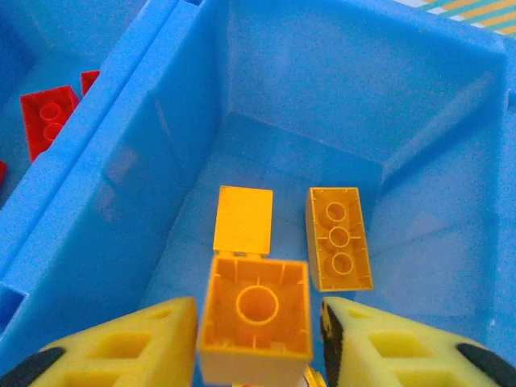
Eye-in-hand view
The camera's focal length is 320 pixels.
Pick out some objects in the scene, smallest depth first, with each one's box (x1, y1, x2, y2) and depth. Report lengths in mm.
blue plastic bin: [0, 0, 516, 368], 175 mm
red toy brick: [20, 86, 79, 161], 206 mm
red toy brick: [81, 70, 100, 96], 215 mm
blue plastic bin: [0, 0, 177, 335], 234 mm

